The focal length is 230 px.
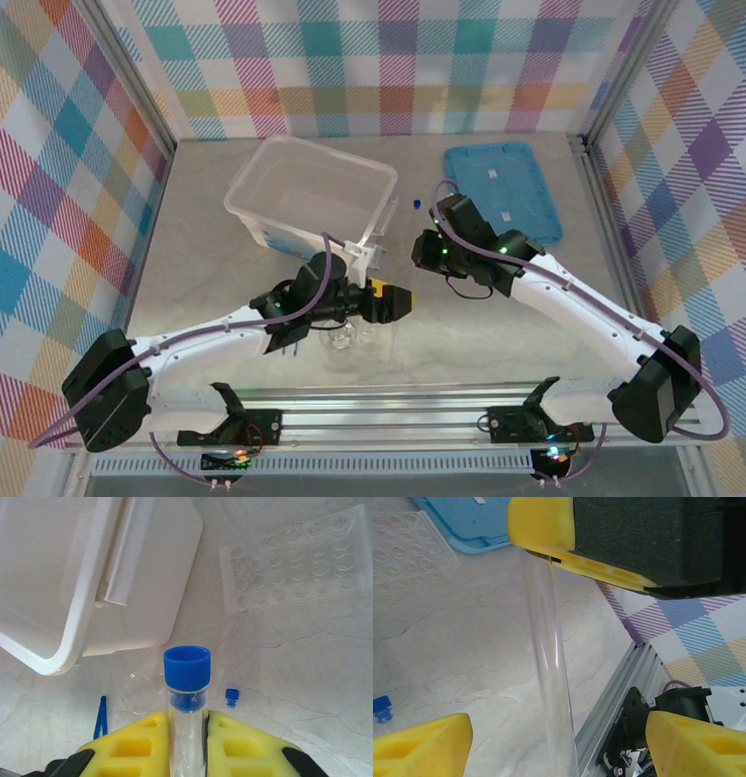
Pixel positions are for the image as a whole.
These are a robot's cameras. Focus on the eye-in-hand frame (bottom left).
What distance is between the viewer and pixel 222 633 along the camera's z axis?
28.8 centimetres

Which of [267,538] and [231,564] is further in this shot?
[231,564]

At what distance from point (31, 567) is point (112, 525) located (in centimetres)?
32.5

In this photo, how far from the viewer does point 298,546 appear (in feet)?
0.82

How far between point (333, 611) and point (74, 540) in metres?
0.45

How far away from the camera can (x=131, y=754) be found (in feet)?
0.23

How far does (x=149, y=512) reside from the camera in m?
0.16

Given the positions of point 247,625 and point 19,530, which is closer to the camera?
point 247,625

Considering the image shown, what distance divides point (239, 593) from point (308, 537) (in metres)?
0.09

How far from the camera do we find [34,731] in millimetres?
475

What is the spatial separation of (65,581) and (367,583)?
0.47 metres

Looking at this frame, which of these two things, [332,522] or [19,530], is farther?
[19,530]

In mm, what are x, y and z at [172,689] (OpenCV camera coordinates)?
(-4, 17, 75)

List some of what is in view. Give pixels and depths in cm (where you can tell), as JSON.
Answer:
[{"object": "thin clear tube", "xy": [186, 742]}, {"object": "clear well plate", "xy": [297, 561]}, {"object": "loose small blue cap", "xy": [233, 696], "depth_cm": 26.6}, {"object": "round clear dish", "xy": [143, 692]}]

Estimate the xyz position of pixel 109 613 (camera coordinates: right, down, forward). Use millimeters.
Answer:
(-65, -21, 199)

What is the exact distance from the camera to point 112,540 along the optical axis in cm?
16.6

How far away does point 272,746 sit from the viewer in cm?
6.3

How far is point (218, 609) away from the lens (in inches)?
11.52
